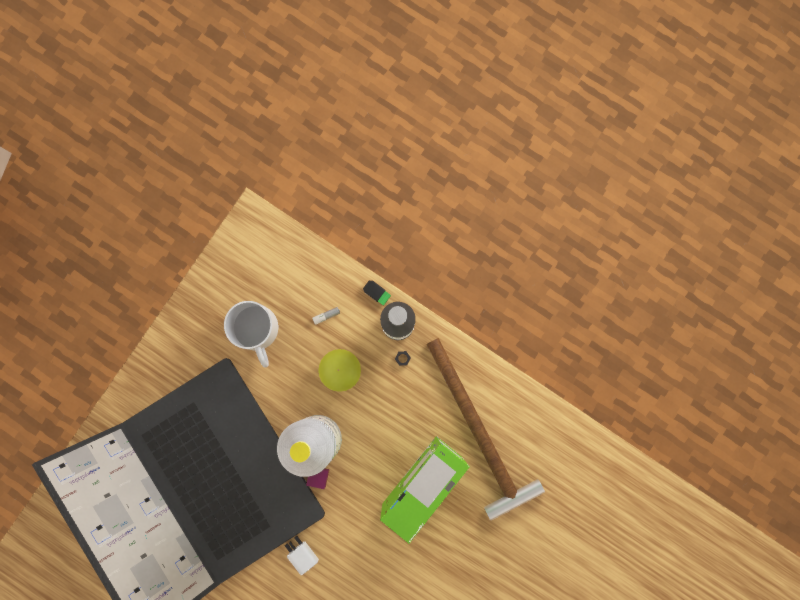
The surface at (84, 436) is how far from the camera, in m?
1.73 meters.

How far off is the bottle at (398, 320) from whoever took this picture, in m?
1.52 meters.

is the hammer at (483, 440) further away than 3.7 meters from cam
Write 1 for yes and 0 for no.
0

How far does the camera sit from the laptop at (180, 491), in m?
1.71 meters.

